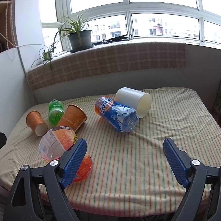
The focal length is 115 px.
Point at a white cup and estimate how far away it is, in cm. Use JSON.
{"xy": [134, 101], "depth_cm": 29.4}
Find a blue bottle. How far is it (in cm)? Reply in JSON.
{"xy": [117, 114], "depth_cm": 26.5}
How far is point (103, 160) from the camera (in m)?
0.231
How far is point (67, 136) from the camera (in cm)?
18.5
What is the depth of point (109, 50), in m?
0.465
